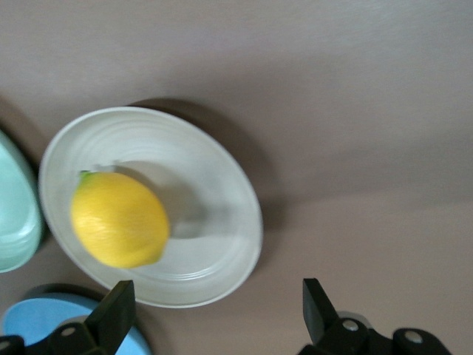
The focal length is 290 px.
Q: The mint green plate at (x=22, y=227) would end up on which side, right or left, if the picture were turned through 180°?
A: right
Q: In a 180-degree rotated copy of this photo, is the gripper to the left of the lemon at (x=119, y=218)?
A: yes
